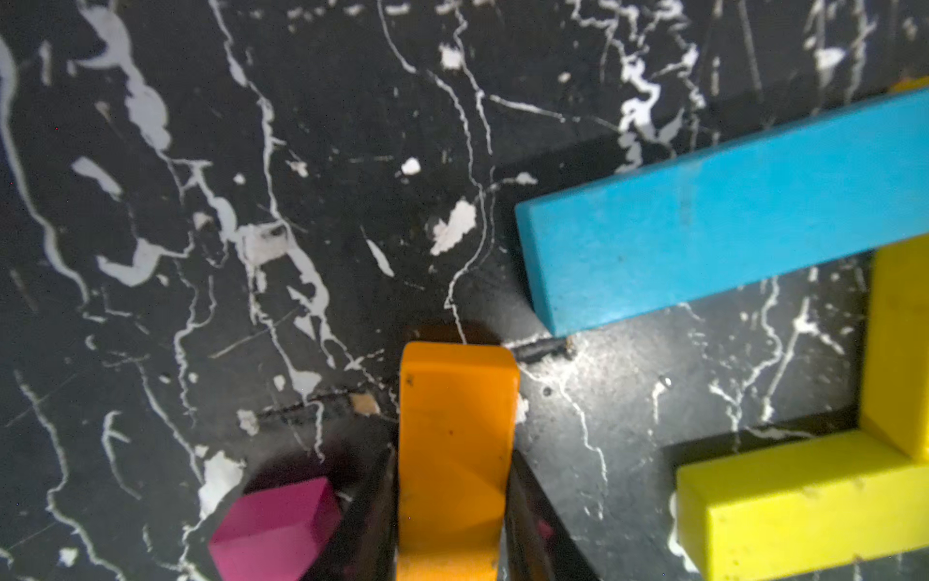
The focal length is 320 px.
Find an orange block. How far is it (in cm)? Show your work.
Position in the image: (454, 426)
Edge pixels: (398, 460), (510, 463)
Apparent size = √((510 − 398)² + (463 − 460)²) = 112 px
Actual size ≈ 2.7 cm
Depth = focal length × actual size / apparent size = 320 × 2.7 / 112 = 7.7 cm
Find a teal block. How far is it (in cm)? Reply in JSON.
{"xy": [729, 226], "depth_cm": 6.9}
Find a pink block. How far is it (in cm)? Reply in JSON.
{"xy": [276, 524], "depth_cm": 8.5}
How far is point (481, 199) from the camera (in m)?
0.080
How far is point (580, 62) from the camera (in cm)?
7.4
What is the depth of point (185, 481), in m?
0.096
